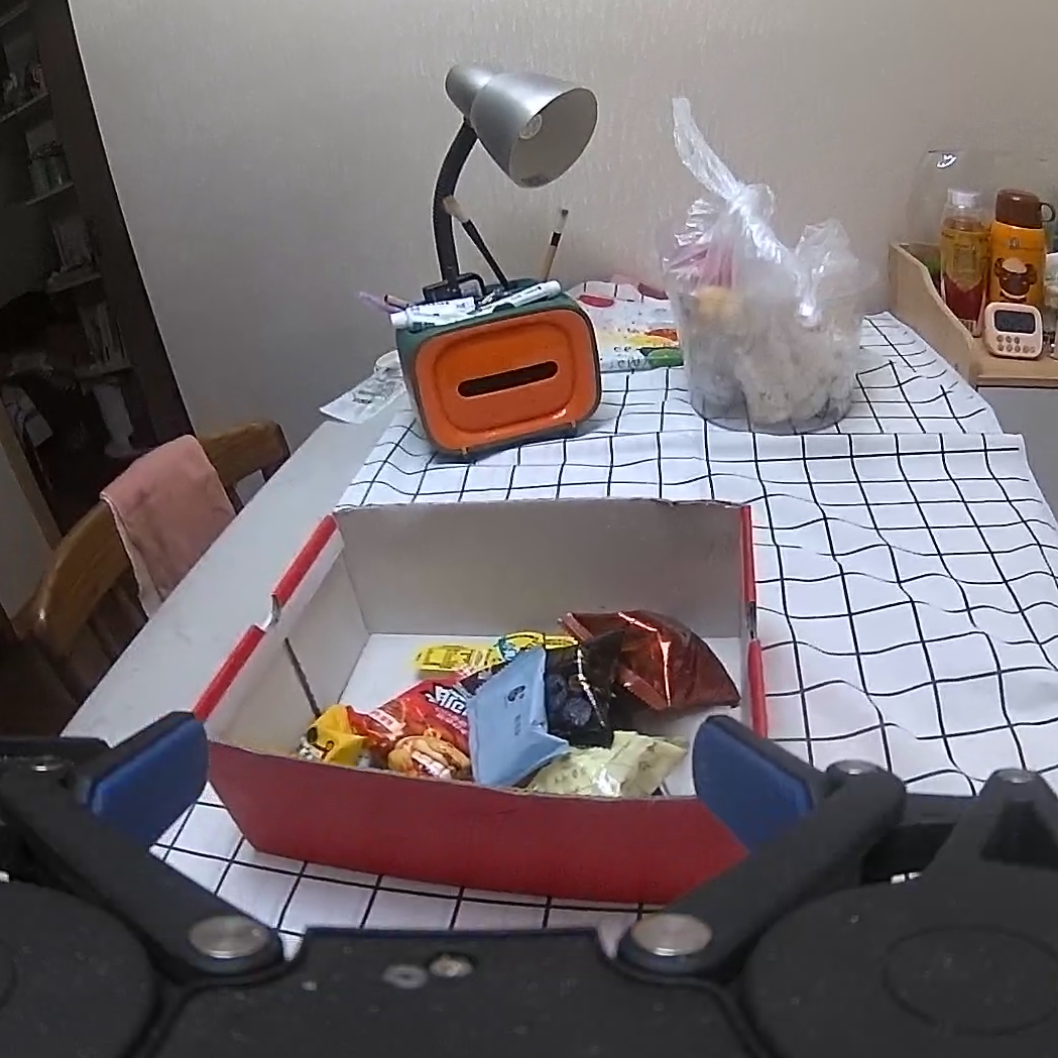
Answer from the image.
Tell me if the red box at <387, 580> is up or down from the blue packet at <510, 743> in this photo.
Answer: up
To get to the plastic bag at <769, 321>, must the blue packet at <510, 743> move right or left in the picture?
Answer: right
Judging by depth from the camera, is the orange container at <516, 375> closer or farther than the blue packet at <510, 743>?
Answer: farther
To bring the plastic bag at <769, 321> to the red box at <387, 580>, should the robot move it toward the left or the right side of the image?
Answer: left
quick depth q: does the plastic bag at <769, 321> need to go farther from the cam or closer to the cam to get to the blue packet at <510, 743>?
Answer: closer
